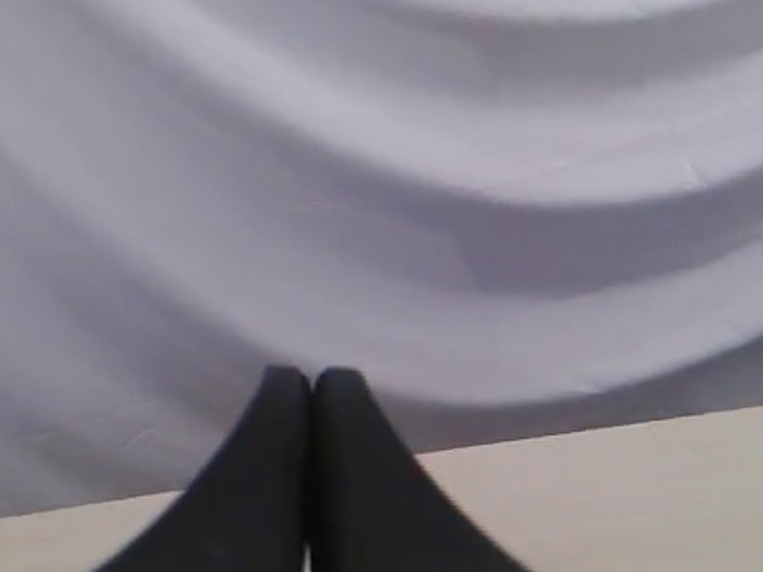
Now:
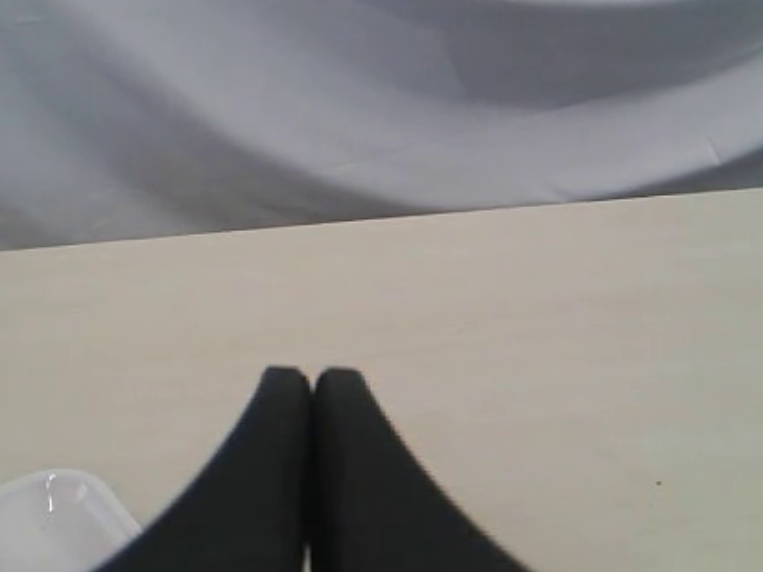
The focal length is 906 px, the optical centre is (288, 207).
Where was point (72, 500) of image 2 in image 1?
out of view
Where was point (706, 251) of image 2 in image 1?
[721, 472]
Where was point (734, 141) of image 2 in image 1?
[747, 320]
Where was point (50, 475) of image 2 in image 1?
out of view
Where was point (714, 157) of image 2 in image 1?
[730, 337]
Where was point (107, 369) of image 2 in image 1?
out of view
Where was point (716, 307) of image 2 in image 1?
[734, 537]
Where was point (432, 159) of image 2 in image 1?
[455, 354]
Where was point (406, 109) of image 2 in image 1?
[427, 309]
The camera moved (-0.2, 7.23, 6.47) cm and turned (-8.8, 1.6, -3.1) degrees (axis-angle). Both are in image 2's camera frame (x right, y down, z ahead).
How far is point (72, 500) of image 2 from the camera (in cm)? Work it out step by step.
Same point in image 1: out of view, so can't triangulate
Depth by eye ≈ 44.1 cm
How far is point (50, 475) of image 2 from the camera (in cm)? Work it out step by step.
Same point in image 1: out of view, so can't triangulate
Depth by eye ≈ 45.3 cm
